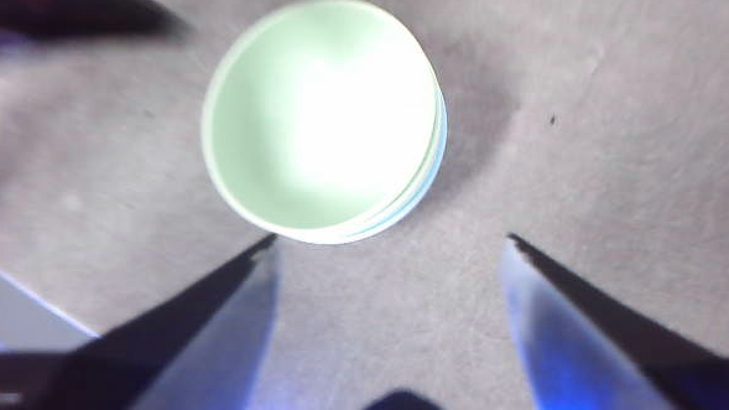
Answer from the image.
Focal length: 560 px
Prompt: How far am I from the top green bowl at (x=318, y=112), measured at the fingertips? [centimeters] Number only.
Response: 25.4

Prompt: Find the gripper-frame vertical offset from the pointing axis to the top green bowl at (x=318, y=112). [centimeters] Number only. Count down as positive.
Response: 4.7

